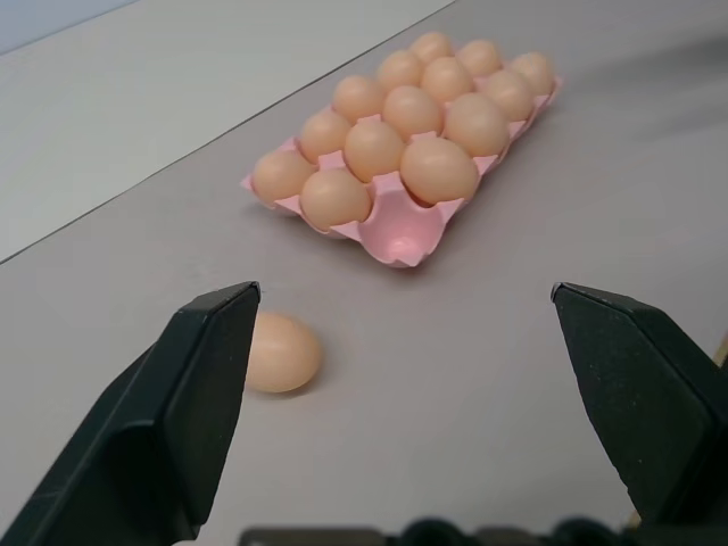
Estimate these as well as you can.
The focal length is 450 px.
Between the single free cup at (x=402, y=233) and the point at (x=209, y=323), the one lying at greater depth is the single free cup at (x=402, y=233).
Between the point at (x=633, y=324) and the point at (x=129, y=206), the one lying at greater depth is the point at (x=129, y=206).
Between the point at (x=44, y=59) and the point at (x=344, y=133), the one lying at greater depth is the point at (x=44, y=59).
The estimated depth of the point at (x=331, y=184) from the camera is 26 cm.
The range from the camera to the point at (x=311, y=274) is 27 cm.
